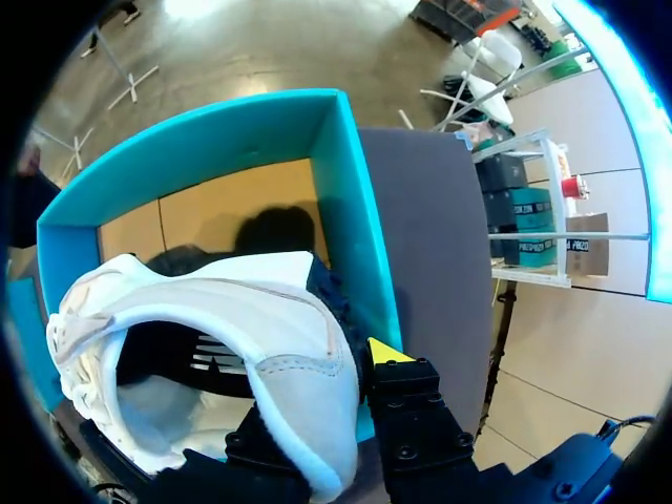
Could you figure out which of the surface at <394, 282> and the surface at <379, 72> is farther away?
surface at <379, 72>
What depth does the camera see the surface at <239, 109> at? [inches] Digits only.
5
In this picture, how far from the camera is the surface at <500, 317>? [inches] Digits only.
62
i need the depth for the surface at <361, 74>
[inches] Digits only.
43
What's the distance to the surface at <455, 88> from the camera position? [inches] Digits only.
49
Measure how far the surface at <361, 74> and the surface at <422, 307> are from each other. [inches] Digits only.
60
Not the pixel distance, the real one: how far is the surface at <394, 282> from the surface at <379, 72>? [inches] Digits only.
62
